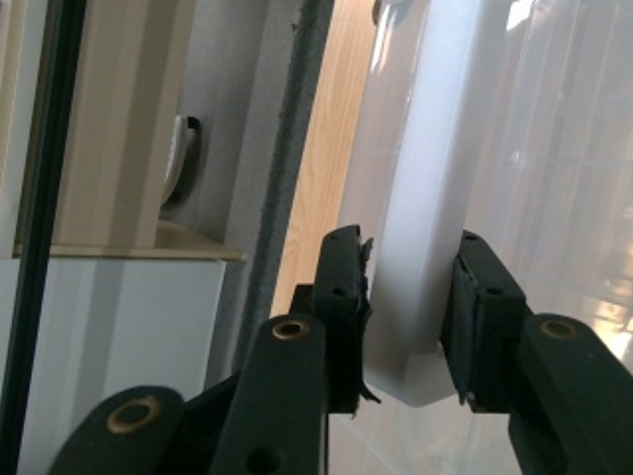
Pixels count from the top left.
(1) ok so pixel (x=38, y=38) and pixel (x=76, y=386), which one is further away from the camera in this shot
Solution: Looks like pixel (x=76, y=386).
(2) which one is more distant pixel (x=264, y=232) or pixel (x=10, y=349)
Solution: The more distant is pixel (x=264, y=232).
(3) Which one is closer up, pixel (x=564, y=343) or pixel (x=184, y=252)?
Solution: I'd say pixel (x=564, y=343).
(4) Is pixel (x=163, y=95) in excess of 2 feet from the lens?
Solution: Yes
